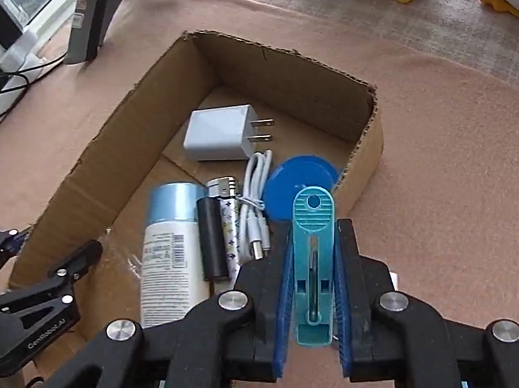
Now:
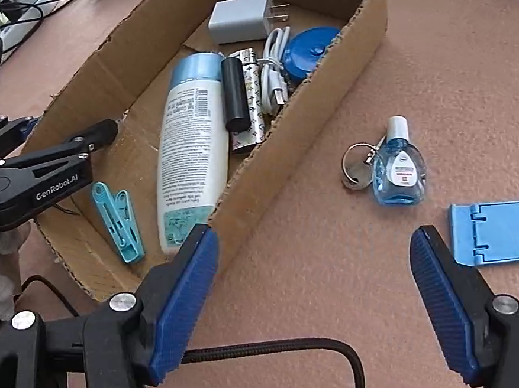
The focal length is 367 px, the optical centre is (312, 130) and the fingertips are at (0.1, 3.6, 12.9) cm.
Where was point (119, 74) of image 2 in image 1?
[97, 194]
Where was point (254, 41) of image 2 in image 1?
[235, 163]
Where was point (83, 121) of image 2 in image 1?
[66, 242]
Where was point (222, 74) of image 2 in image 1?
[199, 217]
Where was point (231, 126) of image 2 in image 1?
[209, 279]
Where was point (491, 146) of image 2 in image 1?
[487, 298]
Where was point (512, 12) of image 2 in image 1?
out of view
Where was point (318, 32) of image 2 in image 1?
[303, 163]
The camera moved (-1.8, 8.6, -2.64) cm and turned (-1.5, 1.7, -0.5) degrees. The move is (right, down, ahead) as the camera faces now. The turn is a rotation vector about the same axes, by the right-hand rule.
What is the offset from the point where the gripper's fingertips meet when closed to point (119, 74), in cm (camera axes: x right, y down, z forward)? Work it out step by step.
Match in image 1: (97, 194)
Lens distortion: too large to triangulate
Depth ≈ 25.0 cm
Right of the camera ≈ -14.7 cm
Down from the camera ≈ -4.3 cm
From the fingertips = (right, down, depth) - fingertips = (-14.7, -4.3, 25.0) - (0.1, 3.6, 12.9) = (-14.8, -7.9, 12.1) cm
Between the fingers? no
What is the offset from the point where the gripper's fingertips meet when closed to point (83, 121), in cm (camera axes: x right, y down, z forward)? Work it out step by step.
Match in image 1: (66, 242)
Lens distortion: too large to triangulate
Depth ≈ 23.6 cm
Right of the camera ≈ -17.1 cm
Down from the camera ≈ -0.7 cm
From the fingertips = (right, down, depth) - fingertips = (-17.1, -0.7, 23.6) - (0.1, 3.6, 12.9) = (-17.2, -4.3, 10.7) cm
Between the fingers? no
